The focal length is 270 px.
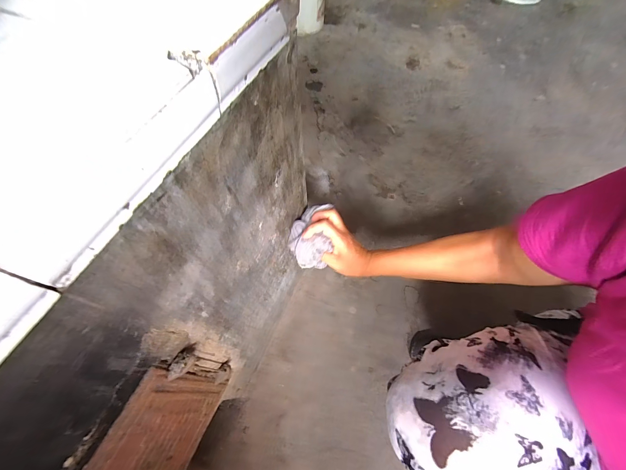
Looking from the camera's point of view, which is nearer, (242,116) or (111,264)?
(111,264)

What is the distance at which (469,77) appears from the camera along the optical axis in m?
1.087

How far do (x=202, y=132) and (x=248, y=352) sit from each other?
1.431ft

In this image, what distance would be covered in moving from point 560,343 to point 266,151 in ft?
1.399

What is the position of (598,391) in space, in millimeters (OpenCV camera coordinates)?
(234, 128, 225)

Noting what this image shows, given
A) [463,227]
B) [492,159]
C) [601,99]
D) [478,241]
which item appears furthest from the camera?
[601,99]

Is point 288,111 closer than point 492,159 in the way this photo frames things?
Yes

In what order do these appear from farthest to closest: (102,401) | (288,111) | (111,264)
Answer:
(288,111)
(102,401)
(111,264)

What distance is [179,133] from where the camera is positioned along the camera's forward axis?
0.179 meters

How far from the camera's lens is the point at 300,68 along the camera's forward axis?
1.166m

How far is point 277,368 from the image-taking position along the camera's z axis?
0.612 metres

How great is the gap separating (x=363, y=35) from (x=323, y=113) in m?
0.560

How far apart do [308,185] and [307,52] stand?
748 millimetres

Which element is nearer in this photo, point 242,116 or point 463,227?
point 242,116

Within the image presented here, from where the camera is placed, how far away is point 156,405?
10.82 inches

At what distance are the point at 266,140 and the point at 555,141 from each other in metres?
1.066

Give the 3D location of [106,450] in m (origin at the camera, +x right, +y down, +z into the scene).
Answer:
(-0.173, 0.180, 0.229)

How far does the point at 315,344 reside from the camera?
0.638m

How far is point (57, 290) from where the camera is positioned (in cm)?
14.2

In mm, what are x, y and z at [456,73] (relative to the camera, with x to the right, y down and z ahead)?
(572, -644, 1094)

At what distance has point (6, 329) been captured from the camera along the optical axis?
0.412 ft

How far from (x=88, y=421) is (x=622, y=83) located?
1.771 m

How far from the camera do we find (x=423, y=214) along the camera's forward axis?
79.1 centimetres
